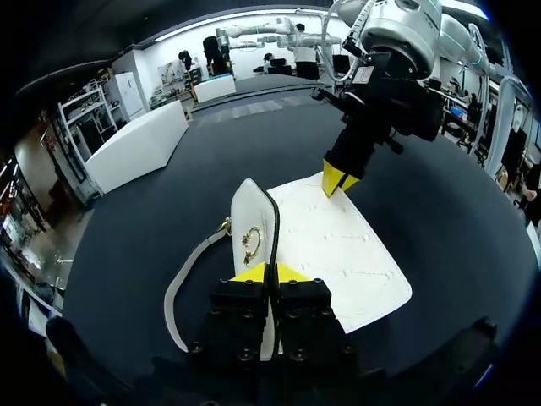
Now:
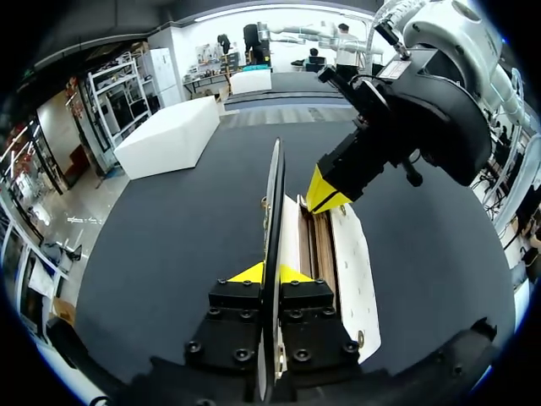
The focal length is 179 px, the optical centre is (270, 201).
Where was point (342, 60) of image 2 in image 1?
[302, 57]
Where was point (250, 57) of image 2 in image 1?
[212, 71]
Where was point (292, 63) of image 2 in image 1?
[255, 70]
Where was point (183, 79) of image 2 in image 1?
[149, 102]
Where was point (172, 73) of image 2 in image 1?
[138, 96]
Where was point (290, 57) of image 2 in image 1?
[251, 65]
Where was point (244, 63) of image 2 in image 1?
[207, 77]
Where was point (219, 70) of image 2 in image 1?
[183, 88]
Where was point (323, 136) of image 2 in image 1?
[293, 118]
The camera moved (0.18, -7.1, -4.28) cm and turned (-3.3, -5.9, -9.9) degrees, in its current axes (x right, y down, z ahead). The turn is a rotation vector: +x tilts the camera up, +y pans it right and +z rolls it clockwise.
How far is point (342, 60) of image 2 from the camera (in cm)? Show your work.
In image 1: (302, 57)
Lens distortion: too large to triangulate
Depth ≈ 256.4 cm
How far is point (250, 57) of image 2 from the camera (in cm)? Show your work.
In image 1: (212, 71)
Lens distortion: too large to triangulate
Depth ≈ 345.1 cm
